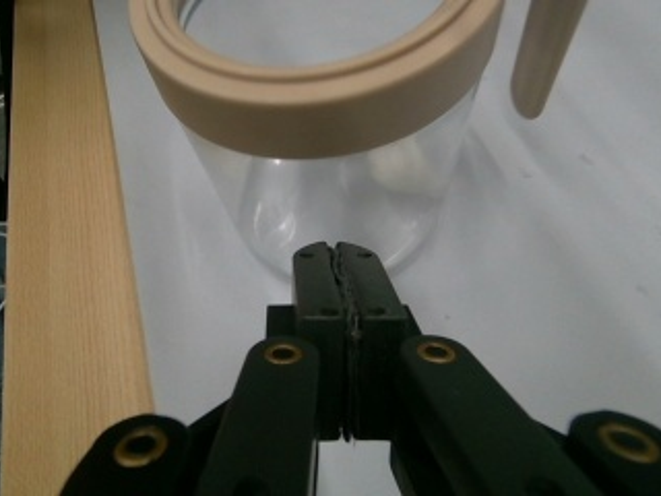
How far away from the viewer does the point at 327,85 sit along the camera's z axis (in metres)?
0.078

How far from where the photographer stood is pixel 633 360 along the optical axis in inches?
5.76

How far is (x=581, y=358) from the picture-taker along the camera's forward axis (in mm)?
147

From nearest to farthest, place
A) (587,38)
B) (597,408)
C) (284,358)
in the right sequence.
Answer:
(284,358) → (597,408) → (587,38)

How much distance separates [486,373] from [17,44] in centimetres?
32.6

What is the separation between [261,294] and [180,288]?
0.032m

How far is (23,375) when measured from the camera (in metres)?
0.173

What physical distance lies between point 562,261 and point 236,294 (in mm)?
115

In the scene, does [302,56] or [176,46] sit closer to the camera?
[176,46]

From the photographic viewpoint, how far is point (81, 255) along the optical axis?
0.639ft

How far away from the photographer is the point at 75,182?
213mm

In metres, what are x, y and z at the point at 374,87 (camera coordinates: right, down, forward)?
(0.007, -0.027, 0.078)

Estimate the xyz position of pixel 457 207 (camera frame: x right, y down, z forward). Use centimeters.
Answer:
(4.7, -1.5, 17.3)

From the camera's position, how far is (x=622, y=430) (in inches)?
2.33

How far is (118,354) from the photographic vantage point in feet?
0.566

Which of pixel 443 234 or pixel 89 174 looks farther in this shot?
pixel 89 174

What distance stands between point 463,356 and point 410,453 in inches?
0.66

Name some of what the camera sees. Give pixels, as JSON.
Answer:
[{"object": "jar", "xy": [331, 187]}]
